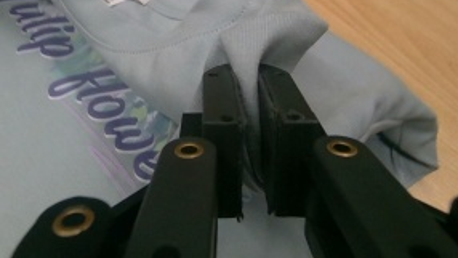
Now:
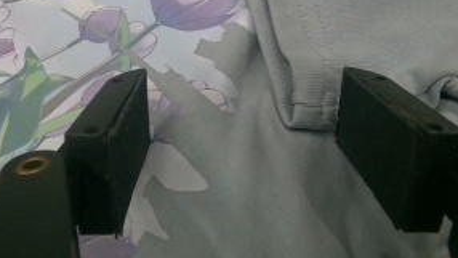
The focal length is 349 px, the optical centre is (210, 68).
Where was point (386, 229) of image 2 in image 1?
out of view
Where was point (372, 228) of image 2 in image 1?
out of view
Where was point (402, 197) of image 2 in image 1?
on the gripper
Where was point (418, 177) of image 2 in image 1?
on the gripper
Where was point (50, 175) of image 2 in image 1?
on the gripper
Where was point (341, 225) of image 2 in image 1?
out of view
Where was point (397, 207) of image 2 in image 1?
on the gripper
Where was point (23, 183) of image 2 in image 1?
on the gripper
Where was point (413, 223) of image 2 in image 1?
on the gripper
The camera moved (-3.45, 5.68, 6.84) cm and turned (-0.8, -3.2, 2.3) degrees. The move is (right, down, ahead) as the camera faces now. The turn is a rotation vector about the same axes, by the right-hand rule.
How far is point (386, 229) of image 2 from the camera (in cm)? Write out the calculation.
Same point in image 1: out of view, so can't triangulate
Estimated depth ≈ 7.7 cm
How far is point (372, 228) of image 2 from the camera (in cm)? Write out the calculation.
Same point in image 1: out of view, so can't triangulate
Estimated depth ≈ 7.7 cm
